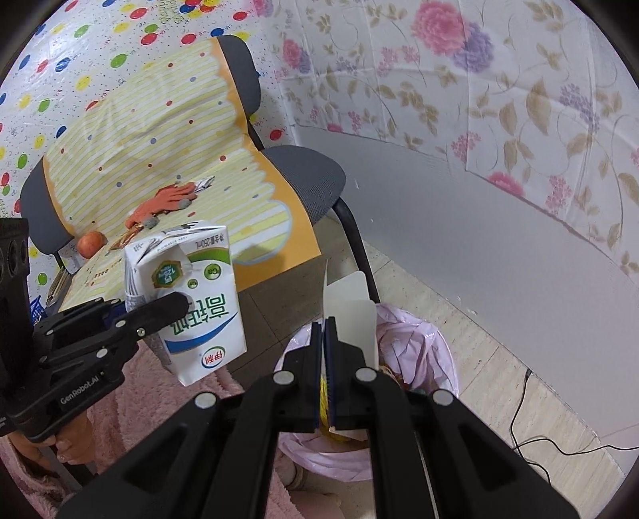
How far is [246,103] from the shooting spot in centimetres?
46.1

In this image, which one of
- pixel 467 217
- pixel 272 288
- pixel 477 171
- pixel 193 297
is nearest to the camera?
pixel 193 297

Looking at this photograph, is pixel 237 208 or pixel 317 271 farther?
pixel 317 271

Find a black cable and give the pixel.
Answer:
[559,447]

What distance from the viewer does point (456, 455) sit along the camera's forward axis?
0.136ft

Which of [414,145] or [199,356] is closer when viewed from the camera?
[199,356]

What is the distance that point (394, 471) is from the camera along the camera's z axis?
40 millimetres

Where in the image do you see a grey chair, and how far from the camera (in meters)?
(316, 171), 0.333 meters

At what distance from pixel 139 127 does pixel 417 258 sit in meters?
0.819

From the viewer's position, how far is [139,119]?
0.373 metres

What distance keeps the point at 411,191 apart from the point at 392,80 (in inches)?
10.62

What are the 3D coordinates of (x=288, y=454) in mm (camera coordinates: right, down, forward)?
(-41, 249, 261)

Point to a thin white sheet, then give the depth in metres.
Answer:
(352, 308), 0.149 metres

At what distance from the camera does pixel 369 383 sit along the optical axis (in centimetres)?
7.4

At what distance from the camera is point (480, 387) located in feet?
1.554

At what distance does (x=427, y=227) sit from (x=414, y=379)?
1.210 ft

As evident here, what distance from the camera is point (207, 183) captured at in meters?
0.446

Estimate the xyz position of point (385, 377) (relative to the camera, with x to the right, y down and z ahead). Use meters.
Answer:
(0.023, 0.037, 0.077)

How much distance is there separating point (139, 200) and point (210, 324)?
1.762ft

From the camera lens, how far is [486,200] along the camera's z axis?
0.373 metres

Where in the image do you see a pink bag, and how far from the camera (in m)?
(419,343), 0.346 m

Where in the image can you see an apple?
(91, 244)
